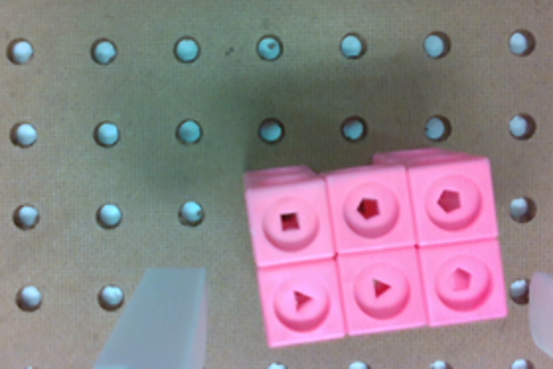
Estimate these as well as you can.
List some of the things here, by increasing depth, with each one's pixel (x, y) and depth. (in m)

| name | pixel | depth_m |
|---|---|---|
| pink plastic cube | [287, 208] | 0.147 |
| pink plastic cube | [382, 291] | 0.149 |
| pink plastic cube | [451, 192] | 0.149 |
| pink plastic cube | [301, 302] | 0.150 |
| pink plastic cube | [463, 283] | 0.150 |
| pink plastic cube | [370, 208] | 0.153 |

